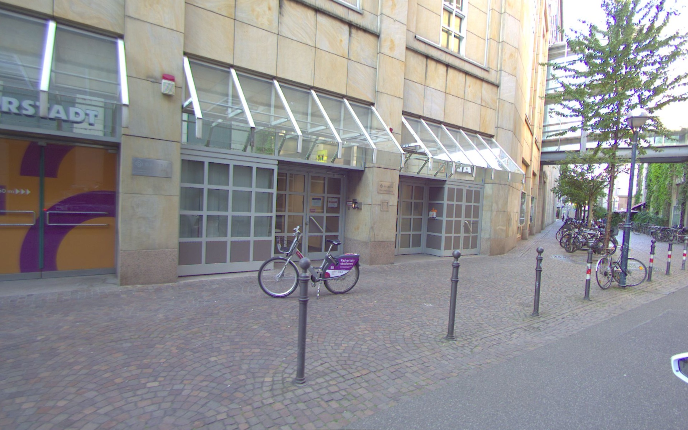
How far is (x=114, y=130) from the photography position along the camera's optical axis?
583 cm

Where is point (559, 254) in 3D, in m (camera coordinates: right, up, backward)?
(7.67, -1.28, -12.69)

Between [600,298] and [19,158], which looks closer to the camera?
[19,158]

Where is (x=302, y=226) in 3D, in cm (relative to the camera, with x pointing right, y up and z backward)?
(-111, -21, -894)

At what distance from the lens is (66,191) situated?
239 inches

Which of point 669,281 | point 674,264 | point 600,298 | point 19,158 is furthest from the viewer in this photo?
point 674,264

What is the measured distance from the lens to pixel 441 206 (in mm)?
10988

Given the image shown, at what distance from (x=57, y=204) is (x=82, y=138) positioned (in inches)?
47.4

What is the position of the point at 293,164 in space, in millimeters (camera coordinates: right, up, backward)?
(-1304, 1258, -8682)

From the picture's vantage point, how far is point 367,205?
8818mm

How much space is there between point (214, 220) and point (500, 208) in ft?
31.3

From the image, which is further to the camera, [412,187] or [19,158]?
[412,187]

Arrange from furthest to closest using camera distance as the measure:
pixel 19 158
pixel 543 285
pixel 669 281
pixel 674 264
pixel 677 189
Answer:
pixel 677 189, pixel 674 264, pixel 669 281, pixel 543 285, pixel 19 158

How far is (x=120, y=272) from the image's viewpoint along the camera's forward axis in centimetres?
573

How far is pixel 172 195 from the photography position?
612 centimetres

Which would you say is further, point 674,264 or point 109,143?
point 674,264

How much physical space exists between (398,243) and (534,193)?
64.4 feet

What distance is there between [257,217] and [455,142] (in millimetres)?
6622

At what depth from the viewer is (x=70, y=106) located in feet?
17.8

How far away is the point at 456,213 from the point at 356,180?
4.08m

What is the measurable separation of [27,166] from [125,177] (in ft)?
5.53

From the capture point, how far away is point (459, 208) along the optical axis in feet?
37.8

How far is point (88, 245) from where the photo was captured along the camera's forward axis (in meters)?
6.30
